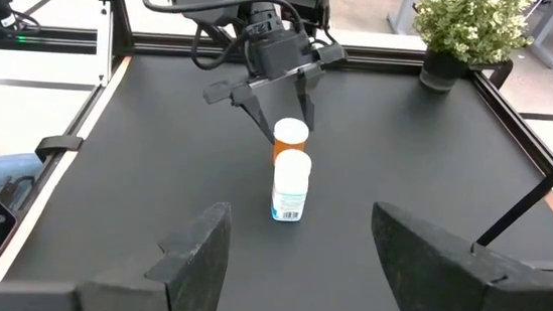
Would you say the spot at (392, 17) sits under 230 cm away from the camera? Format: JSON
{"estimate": false}
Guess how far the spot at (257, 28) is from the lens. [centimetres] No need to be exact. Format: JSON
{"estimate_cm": 37}
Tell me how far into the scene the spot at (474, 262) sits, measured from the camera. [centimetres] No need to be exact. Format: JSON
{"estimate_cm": 7}
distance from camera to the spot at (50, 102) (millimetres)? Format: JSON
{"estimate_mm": 1893}
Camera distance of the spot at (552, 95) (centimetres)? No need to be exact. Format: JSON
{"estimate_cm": 236}
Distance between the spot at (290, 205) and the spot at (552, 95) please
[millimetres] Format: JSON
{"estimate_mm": 2824}
